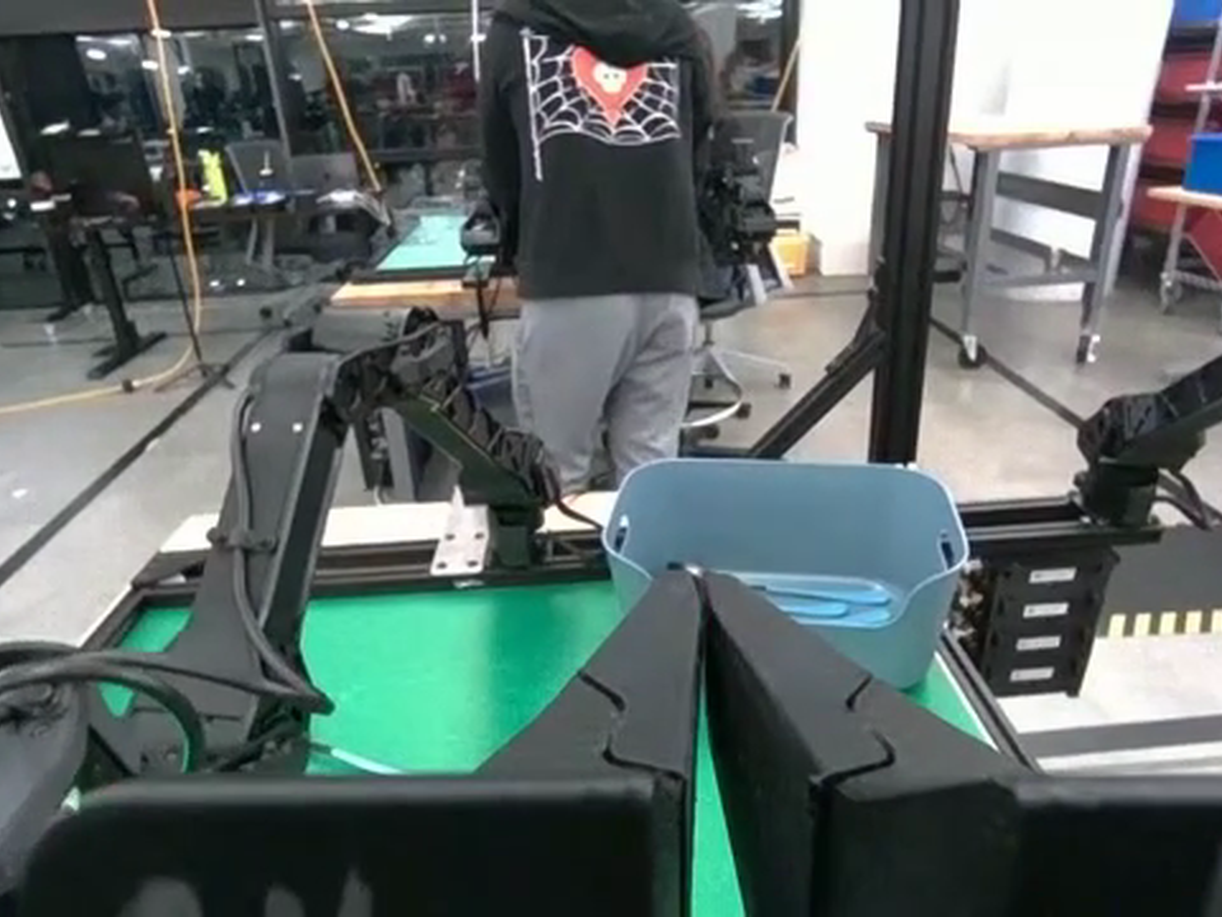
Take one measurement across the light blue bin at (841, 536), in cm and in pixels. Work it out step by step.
Real size ≈ 27.9 cm
Edges: (619, 498), (953, 591)
Size in pixels = √((953 − 619)² + (591 − 498)²) = 347 px
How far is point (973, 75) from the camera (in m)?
4.431
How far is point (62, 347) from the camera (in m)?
4.236
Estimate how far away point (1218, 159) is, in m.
2.969
